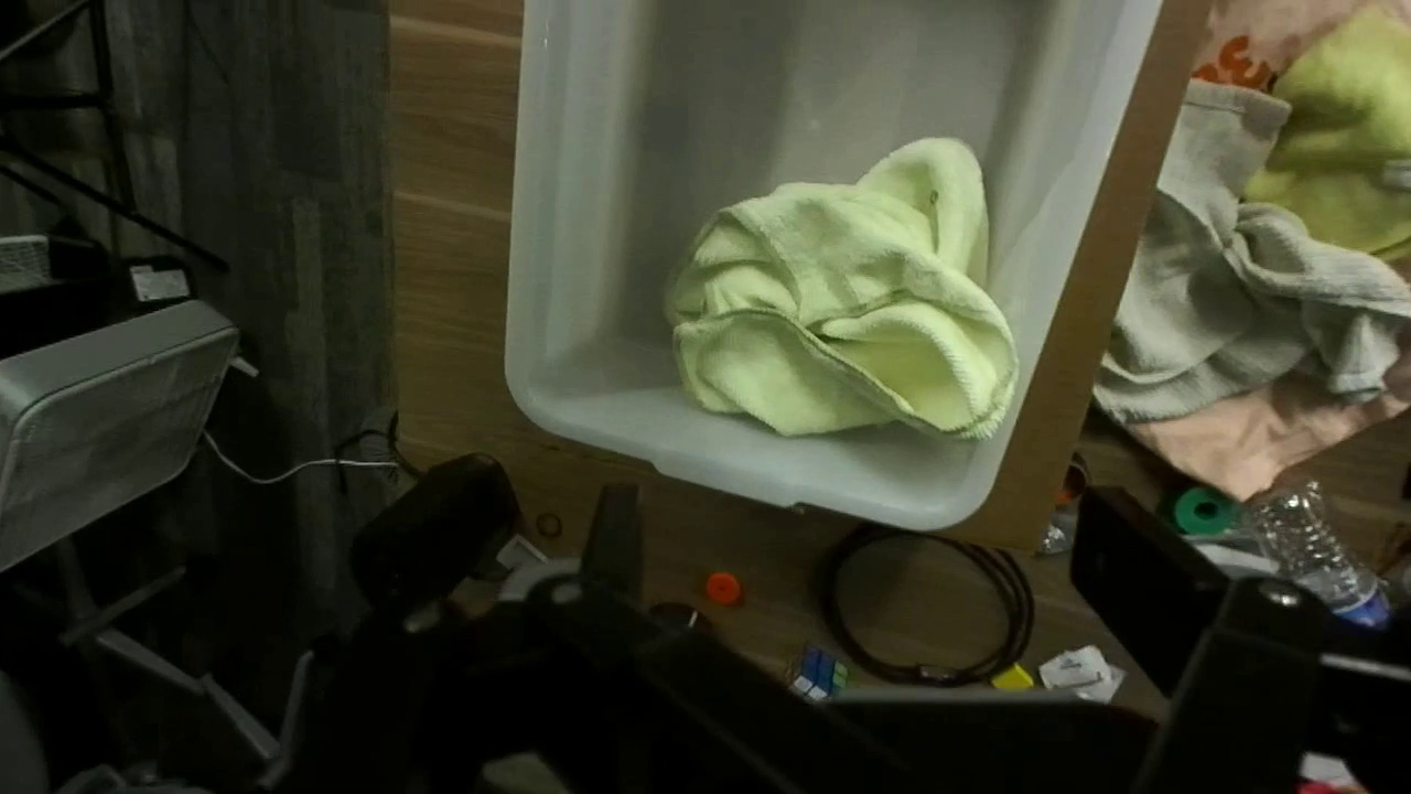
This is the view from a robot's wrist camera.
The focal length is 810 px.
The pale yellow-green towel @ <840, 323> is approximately 160 mm in width.
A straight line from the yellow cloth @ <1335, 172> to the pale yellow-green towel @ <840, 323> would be 417 mm long.
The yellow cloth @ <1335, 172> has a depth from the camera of 570 mm.
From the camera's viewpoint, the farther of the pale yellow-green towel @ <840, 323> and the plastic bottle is the plastic bottle.
